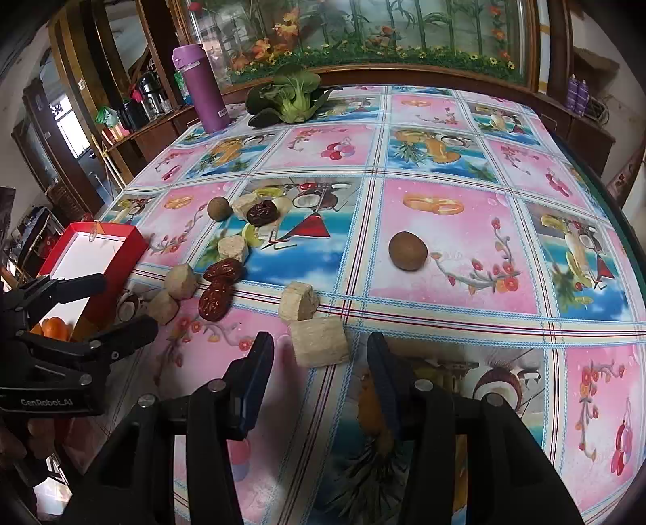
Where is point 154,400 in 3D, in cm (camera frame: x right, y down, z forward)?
(-5.8, 4.5, 6.4)

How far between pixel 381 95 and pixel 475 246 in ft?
1.25

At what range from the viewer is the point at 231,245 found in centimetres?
18.0

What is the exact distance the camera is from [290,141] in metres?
0.31

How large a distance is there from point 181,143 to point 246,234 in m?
0.41

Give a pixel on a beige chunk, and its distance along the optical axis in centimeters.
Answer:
[319, 341], 11.4 centimeters

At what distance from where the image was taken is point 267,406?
0.12 metres

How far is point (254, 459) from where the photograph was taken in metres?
0.10

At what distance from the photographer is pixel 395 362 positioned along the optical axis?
0.09 metres

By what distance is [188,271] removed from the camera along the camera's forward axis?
0.544 ft

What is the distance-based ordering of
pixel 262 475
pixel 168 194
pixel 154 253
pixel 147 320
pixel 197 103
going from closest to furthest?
pixel 262 475 < pixel 147 320 < pixel 154 253 < pixel 168 194 < pixel 197 103

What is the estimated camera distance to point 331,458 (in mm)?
98

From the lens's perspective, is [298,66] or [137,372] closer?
[137,372]

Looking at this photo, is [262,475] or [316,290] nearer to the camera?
[262,475]

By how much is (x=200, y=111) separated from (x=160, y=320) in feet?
1.52

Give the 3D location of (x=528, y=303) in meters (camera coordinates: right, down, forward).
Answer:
(0.140, 0.020, 0.123)

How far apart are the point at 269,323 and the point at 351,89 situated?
1.617 ft

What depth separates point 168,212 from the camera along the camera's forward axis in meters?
0.26
